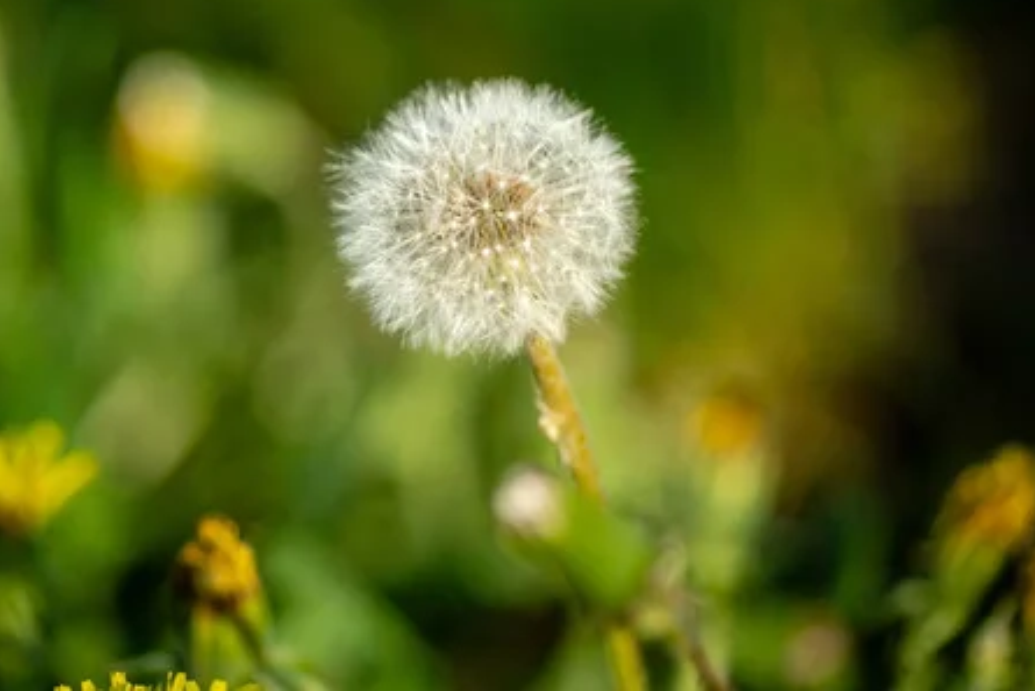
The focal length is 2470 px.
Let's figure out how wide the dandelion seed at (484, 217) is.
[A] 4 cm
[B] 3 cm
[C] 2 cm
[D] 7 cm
[A] 4 cm
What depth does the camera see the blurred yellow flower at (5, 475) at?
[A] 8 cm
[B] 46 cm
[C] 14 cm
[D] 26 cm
[B] 46 cm
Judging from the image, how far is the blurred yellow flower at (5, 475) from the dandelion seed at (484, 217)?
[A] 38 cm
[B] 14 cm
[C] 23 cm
[B] 14 cm
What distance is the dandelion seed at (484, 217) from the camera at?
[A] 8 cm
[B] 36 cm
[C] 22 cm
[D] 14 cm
[B] 36 cm
